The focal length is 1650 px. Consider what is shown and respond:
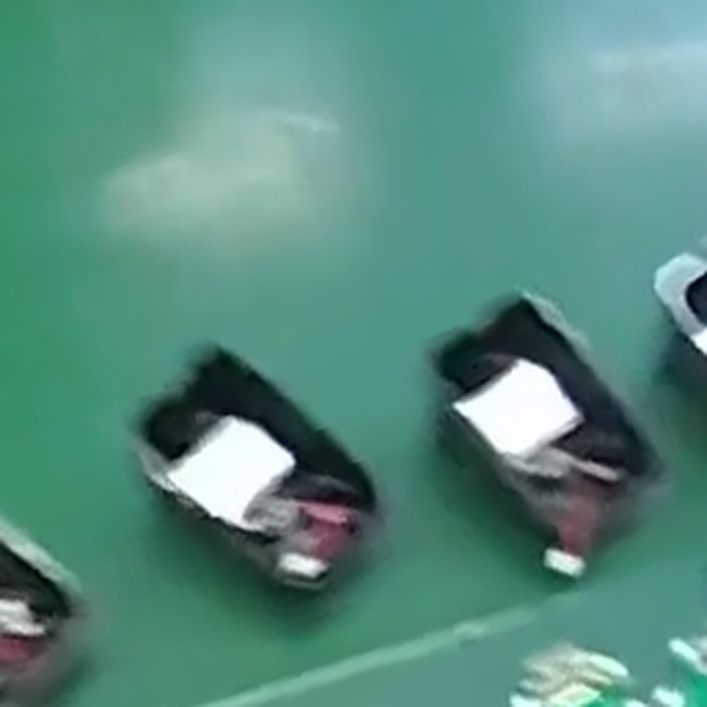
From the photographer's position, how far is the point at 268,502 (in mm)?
461

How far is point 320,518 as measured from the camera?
46.0 cm

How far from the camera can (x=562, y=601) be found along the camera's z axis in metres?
0.470

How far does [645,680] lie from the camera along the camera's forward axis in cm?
43.3

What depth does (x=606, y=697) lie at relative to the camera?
16.94 inches

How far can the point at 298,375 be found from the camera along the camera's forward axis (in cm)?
84.1

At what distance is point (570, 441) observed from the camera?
1.580 ft
